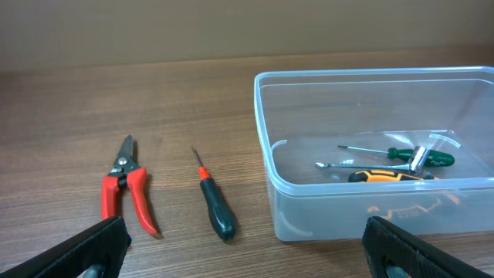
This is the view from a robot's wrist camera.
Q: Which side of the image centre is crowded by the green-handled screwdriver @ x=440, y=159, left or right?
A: right
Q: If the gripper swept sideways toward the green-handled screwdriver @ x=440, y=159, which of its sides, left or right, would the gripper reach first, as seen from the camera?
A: left
